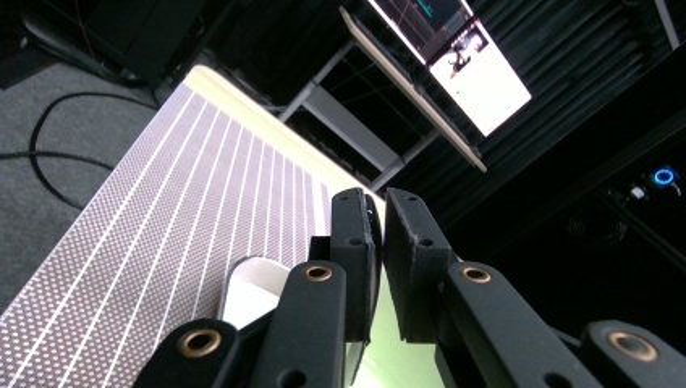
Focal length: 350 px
Find the depth of the plate seen at (251, 291). Estimated at 21 cm.
Depth reading at the surface at (376, 33)? It's roughly 190 cm from the lens.
Which would the camera see as farther away: the surface at (254, 133) or the surface at (534, 146)? Probably the surface at (534, 146).
How much is the distance from the surface at (376, 33) to the plate seen at (251, 291)? About 195 cm apart.
How far is the surface at (86, 126) from me, looking through this camera? Roughly 111 cm.
dist the surface at (86, 248) to the surface at (130, 37)? I get 146 cm.
From this vantage point, how far off is the surface at (86, 248)? It's roughly 16 cm from the lens.
